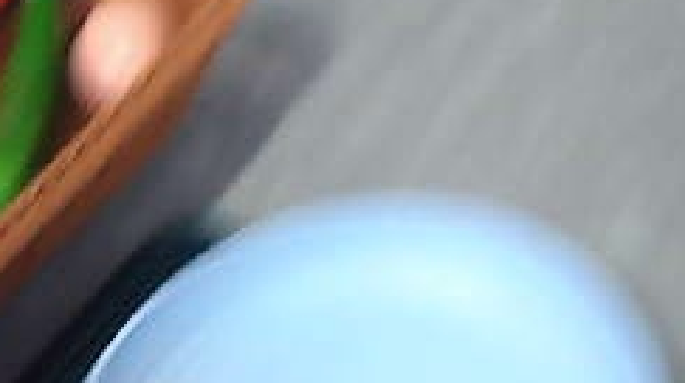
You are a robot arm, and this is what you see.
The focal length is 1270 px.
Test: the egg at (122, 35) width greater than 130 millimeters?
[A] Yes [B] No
[B] No
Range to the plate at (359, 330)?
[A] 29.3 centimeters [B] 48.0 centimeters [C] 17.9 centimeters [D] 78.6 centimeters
[B] 48.0 centimeters
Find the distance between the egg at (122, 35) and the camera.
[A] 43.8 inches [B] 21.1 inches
[B] 21.1 inches
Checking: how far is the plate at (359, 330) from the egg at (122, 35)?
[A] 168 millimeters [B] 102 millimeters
[A] 168 millimeters
